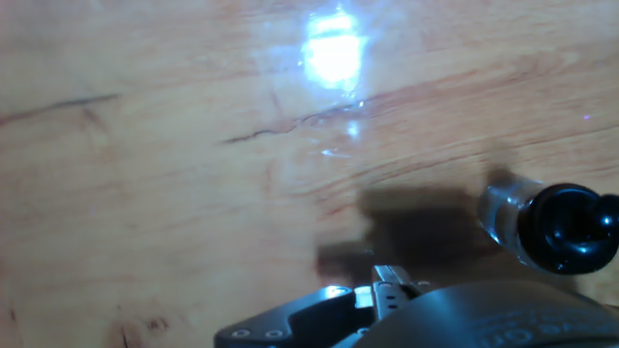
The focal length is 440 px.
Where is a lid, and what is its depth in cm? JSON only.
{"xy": [568, 221], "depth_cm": 29.7}
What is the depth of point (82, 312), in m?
0.459
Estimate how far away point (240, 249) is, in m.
0.441
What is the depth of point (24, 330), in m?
0.465
